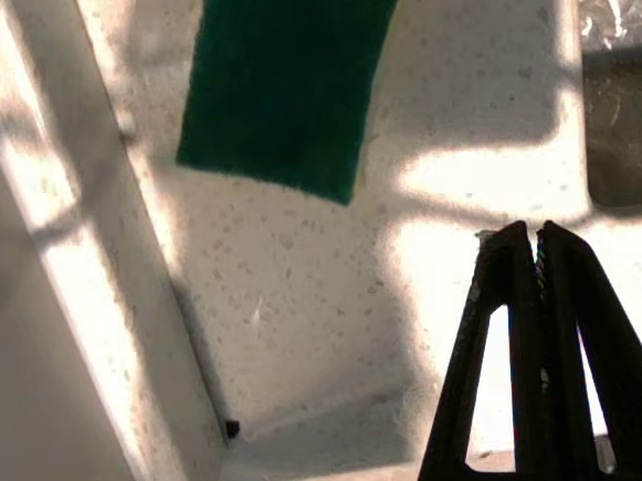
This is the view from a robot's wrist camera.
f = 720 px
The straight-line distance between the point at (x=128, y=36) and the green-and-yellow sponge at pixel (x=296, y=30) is two inches.
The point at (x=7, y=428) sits eight inches from the camera.
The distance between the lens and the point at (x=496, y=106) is ten inches.
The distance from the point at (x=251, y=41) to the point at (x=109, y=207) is three inches.
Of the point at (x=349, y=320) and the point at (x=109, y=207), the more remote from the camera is the point at (x=349, y=320).
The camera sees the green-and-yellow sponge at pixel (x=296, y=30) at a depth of nine inches.
